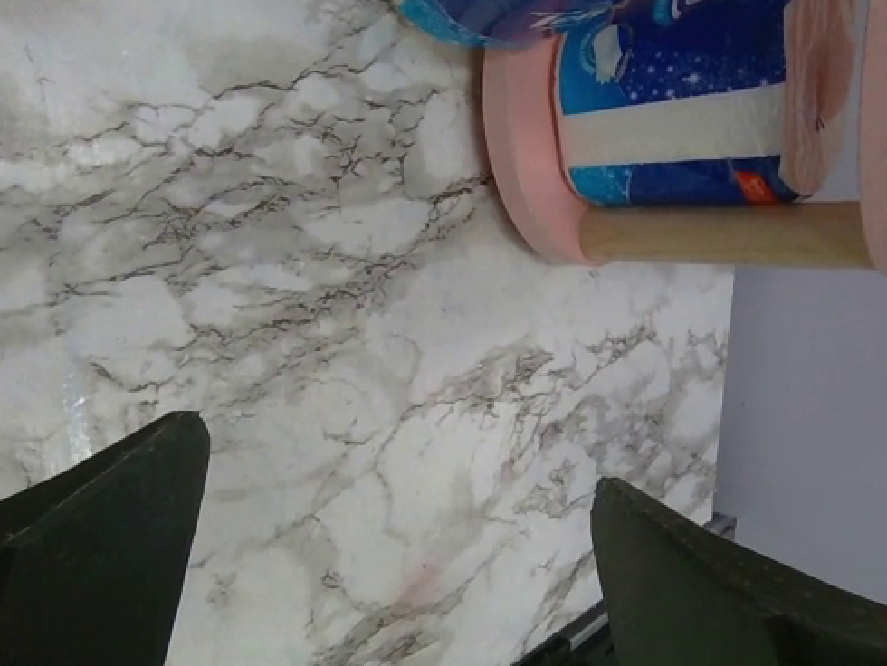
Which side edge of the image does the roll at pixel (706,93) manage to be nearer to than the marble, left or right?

Right

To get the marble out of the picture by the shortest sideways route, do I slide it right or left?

Left

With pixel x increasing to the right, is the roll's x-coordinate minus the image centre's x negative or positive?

Positive

